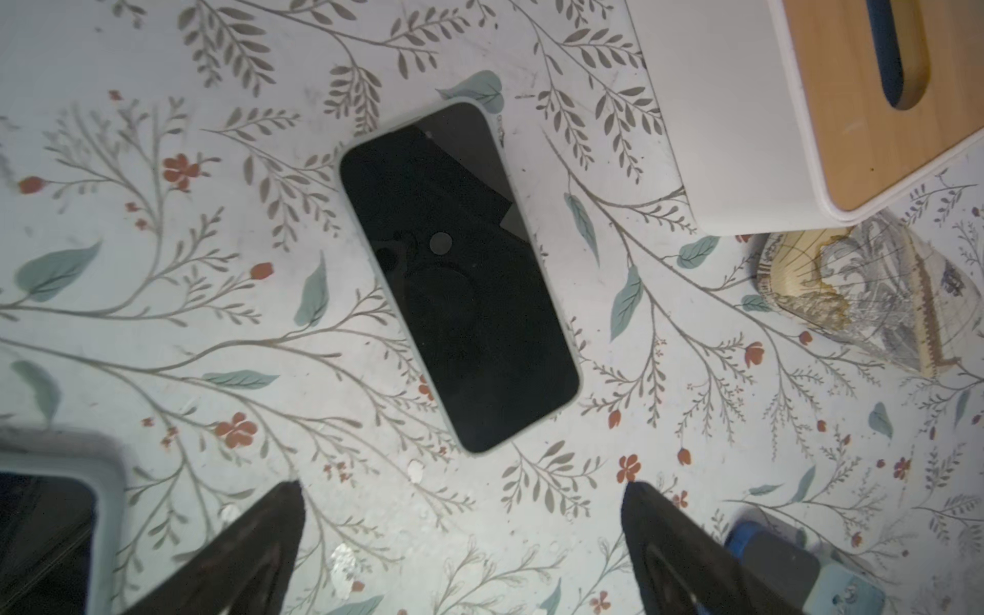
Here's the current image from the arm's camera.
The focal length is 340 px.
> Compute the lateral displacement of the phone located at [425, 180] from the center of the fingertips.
1.9 centimetres to the left
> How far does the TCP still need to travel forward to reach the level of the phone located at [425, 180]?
9.7 centimetres
